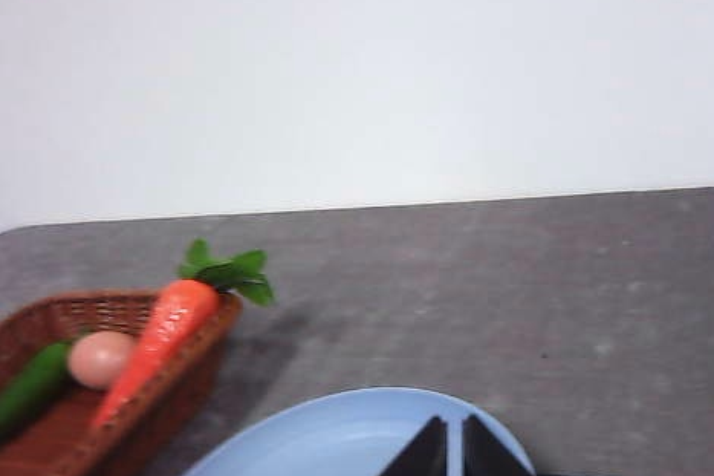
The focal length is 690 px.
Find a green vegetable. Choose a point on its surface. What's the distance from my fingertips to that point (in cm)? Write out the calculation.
Where the fingertips would meet: at (456, 435), depth ≈ 12.3 cm
Green vegetable: at (29, 394), depth ≈ 47.9 cm
Ahead = object depth - fingertip depth = 47.9 - 12.3 = 35.6 cm
Right of the fingertips ≈ -29.2 cm
Down from the fingertips ≈ 5.6 cm
Straight-line distance = √(ahead² + right² + down²) = √(35.6² + (-29.2)² + 5.6²) = 46.4 cm
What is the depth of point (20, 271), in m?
0.81
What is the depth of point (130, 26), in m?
0.77
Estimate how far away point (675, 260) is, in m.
0.56
